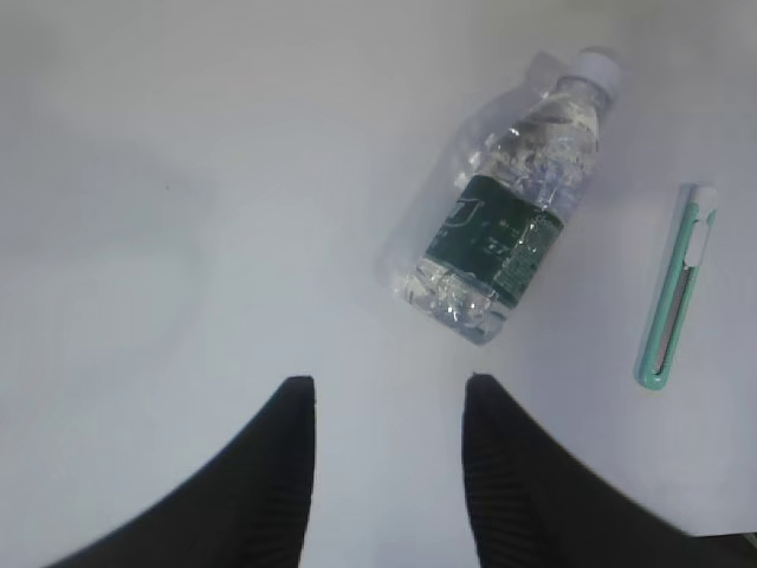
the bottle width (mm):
58
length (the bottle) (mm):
183
